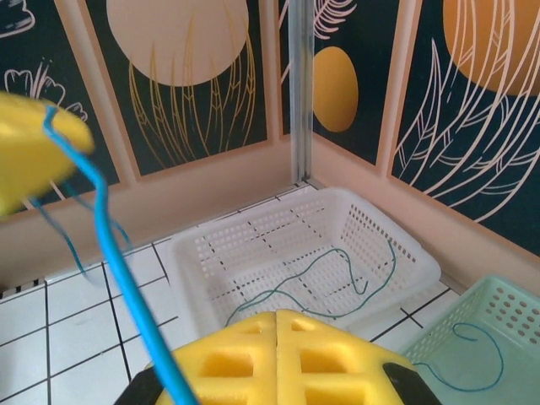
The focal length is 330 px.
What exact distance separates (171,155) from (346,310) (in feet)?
1.534

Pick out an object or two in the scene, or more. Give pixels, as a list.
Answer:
- blue cable (135, 291)

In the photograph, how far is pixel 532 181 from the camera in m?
0.428

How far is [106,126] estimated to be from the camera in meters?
0.618

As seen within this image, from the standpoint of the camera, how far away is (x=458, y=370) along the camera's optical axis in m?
0.440

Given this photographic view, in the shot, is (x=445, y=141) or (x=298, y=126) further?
(x=298, y=126)

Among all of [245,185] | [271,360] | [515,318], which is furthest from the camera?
[245,185]

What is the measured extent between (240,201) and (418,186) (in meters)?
0.433

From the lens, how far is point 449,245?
57.6cm

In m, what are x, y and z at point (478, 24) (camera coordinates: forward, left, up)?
(0.422, -0.267, 0.233)

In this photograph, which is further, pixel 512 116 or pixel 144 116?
pixel 144 116

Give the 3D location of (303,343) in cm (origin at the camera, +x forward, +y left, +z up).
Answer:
(7.2, -0.7, -3.0)

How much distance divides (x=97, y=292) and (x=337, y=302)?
42.0 cm

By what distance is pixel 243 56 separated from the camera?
0.685 metres

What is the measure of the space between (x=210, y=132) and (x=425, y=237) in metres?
0.488

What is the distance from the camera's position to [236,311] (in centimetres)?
53.6

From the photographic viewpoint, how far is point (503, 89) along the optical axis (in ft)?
1.382

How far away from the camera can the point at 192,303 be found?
0.454 m
